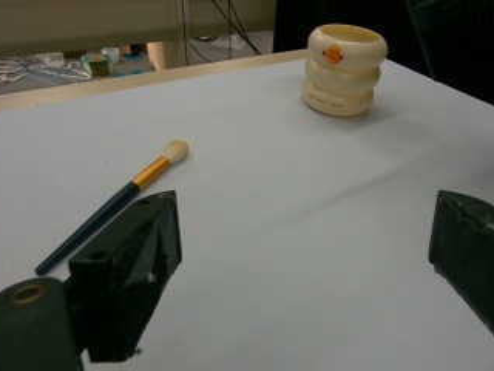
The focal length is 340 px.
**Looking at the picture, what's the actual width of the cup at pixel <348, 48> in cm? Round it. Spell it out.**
Ten centimetres

